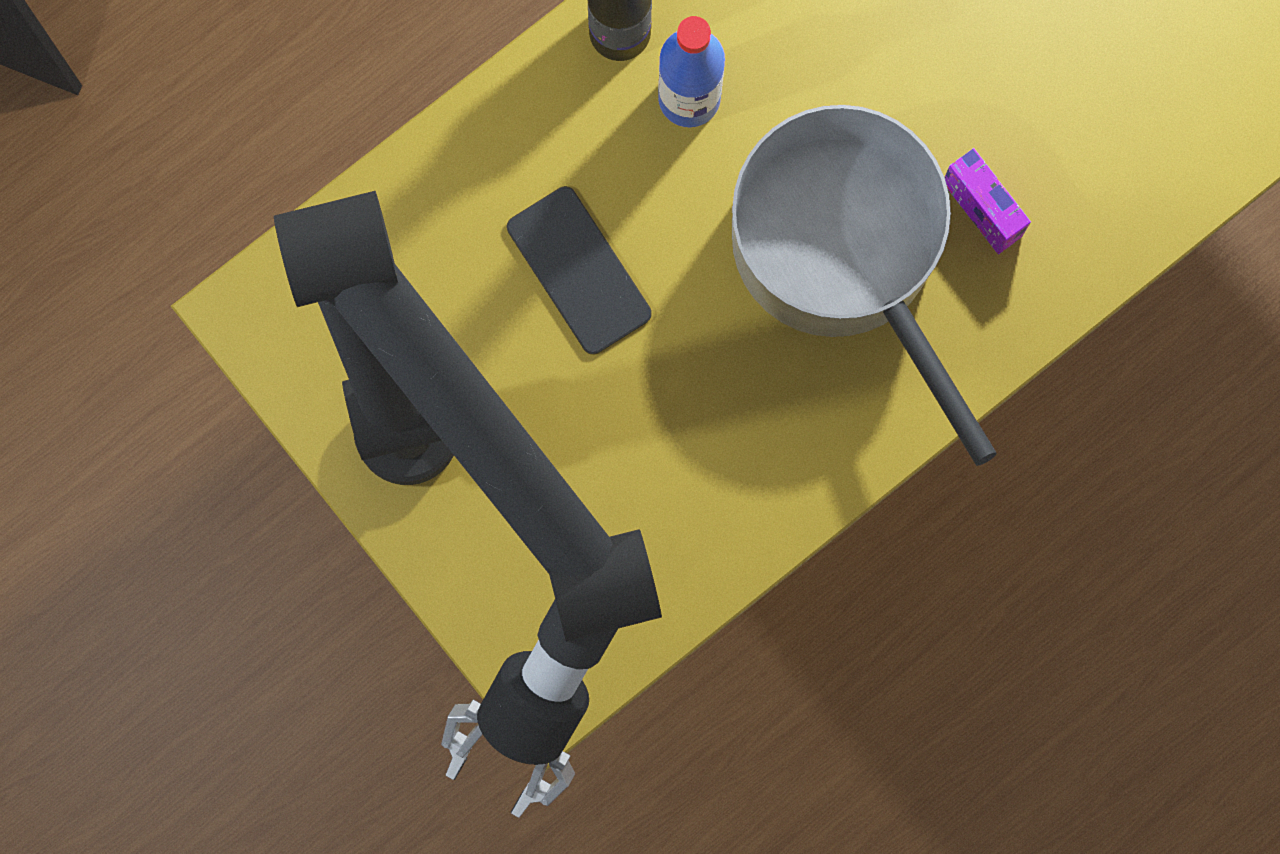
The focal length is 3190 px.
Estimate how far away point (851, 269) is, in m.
3.034
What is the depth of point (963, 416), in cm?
287.9
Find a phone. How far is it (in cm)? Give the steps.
Pixel: (579, 270)
Edge pixels: (535, 203), (622, 337)
Span in the image = sqrt((622 - 535)**2 + (337 - 203)**2) = 160 px
Physical span ~ 15.4 cm
Depth = focal length * physical span / span in the image = 3190 * 15.4 / 160 = 307.0 cm
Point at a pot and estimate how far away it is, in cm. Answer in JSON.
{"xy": [848, 235], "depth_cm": 303.9}
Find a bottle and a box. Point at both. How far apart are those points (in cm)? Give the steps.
Bottle: pixel (691, 74), depth ~ 289.8 cm
Box: pixel (986, 201), depth ~ 297.8 cm
Gap in the image plane ~ 29.7 cm
Depth gap = 297.8 - 289.8 = 8.0 cm
Distance = sqrt(gap in the image plane**2 + depth gap**2) = sqrt(29.7**2 + 8.0**2) = 30.8 cm
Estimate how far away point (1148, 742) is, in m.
3.878
